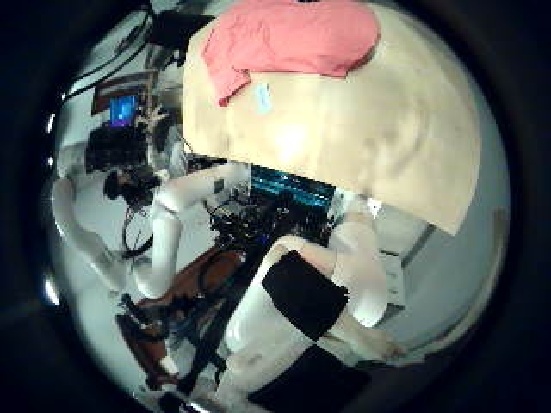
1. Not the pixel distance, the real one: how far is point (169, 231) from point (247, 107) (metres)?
0.442 m.
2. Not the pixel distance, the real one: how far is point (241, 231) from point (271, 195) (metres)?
0.262 m.
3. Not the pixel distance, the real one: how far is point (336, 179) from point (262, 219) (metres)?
0.228 m.
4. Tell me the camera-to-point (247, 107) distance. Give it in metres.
0.351 m.
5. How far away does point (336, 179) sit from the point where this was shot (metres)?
0.307 m.
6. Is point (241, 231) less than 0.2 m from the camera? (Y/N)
N.
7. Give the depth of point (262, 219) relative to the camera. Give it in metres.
0.370 m.
